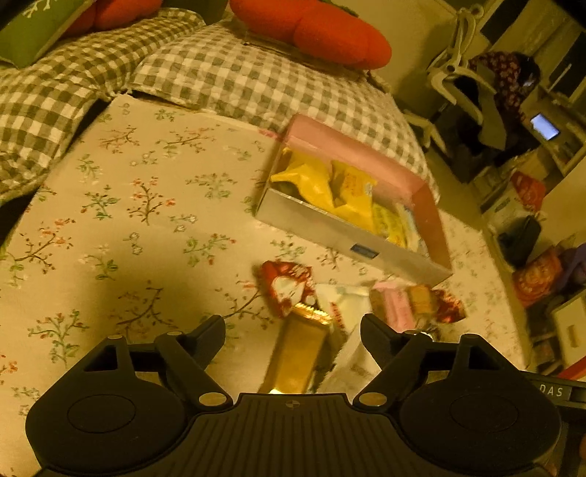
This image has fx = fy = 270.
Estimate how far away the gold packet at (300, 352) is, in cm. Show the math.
Real size ≈ 3.9 cm
Edge pixels: (275, 344), (319, 359)
Apparent size = √((319 − 275)² + (359 − 344)²) = 46 px
Depth = focal length × real size / apparent size = 270 × 3.9 / 46 = 22.9 cm
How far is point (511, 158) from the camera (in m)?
1.30
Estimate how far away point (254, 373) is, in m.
0.20
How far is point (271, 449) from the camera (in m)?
0.04
